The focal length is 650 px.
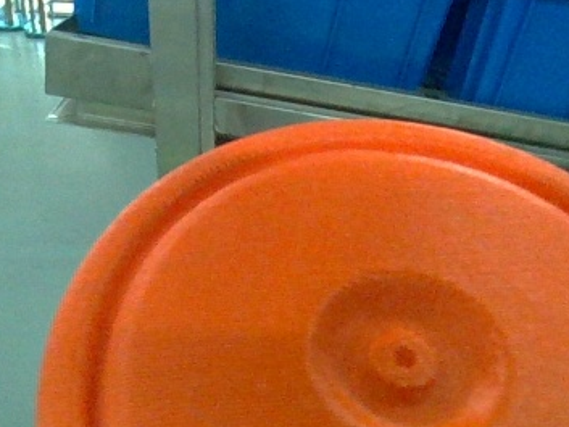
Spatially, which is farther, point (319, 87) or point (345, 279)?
point (319, 87)

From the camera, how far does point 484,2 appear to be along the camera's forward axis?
2.580 ft

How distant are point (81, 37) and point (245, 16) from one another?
0.20 m

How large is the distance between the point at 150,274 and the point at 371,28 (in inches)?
31.07

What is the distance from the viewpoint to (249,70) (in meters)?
0.76

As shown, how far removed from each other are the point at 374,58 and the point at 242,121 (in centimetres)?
21.3

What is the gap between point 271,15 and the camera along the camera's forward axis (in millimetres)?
813

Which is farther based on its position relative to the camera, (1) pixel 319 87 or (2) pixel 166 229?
(1) pixel 319 87

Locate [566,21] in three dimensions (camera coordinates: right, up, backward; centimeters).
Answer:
(31.9, 21.7, -77.3)

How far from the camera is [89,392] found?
2.71 inches

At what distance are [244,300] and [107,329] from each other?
0.053ft

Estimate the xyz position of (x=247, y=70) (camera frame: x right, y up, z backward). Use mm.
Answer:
(-44, 163, -755)

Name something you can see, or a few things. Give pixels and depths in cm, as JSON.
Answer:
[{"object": "round orange disc", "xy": [402, 398], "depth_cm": 7.2}]

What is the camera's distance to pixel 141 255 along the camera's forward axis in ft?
0.25

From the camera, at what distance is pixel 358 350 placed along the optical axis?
0.07 m

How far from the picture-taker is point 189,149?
0.72 metres

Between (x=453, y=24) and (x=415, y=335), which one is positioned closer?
(x=415, y=335)

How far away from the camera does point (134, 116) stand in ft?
2.48
